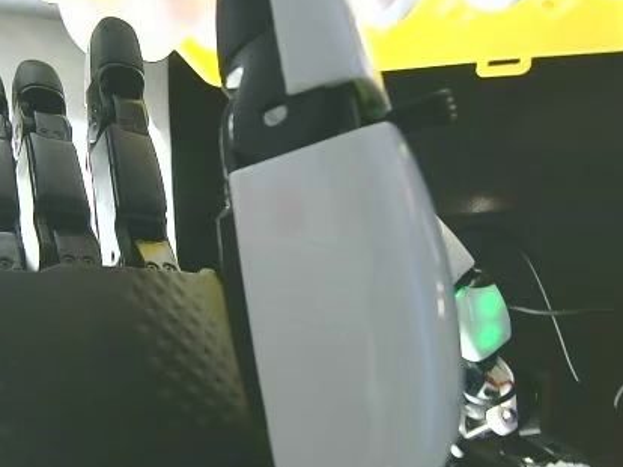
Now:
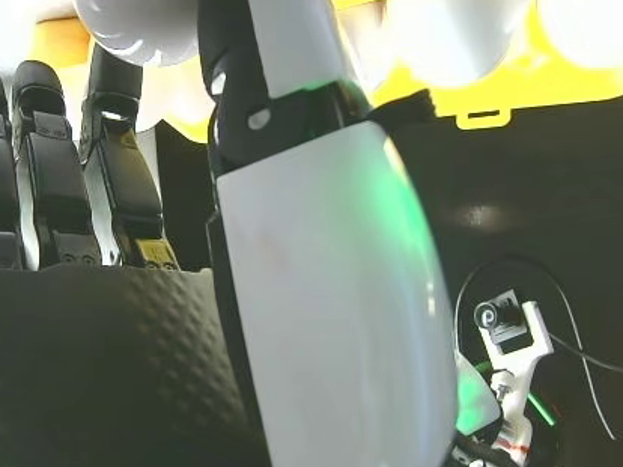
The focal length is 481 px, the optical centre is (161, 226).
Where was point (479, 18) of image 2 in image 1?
out of view
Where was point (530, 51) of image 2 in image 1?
out of view
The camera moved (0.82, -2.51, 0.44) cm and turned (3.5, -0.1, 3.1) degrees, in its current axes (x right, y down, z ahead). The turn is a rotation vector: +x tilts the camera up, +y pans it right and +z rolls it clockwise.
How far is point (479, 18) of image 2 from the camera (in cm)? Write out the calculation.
Same point in image 1: out of view, so can't triangulate
Depth by eye ≈ 13.5 cm
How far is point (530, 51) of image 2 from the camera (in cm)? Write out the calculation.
Same point in image 1: out of view, so can't triangulate
Depth by eye ≈ 21.2 cm
